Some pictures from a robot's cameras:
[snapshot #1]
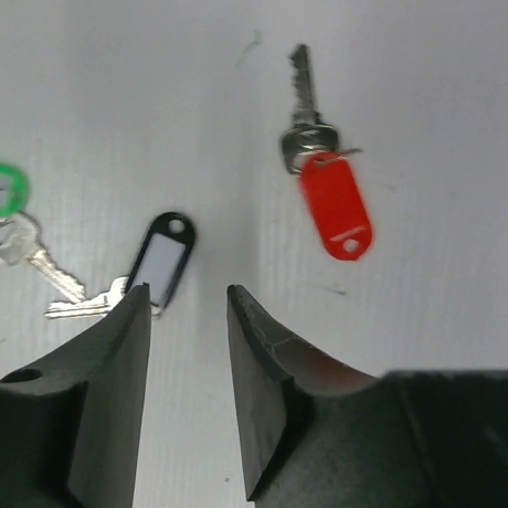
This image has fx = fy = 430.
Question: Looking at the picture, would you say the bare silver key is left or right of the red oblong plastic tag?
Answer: left

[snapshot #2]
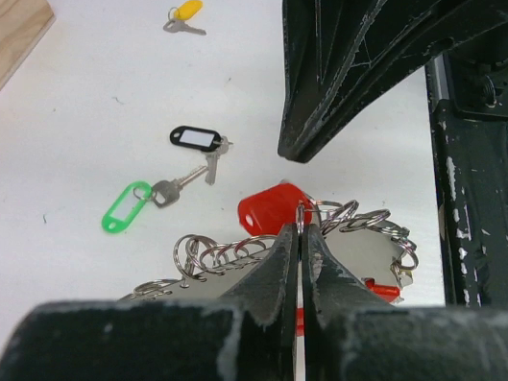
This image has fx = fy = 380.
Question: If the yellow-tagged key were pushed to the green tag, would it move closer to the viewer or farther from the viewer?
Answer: closer

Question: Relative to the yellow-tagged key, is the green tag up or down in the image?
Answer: down

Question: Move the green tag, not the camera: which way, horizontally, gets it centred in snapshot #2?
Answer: right

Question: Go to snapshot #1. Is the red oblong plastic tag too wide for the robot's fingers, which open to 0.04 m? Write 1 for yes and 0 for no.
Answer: 0

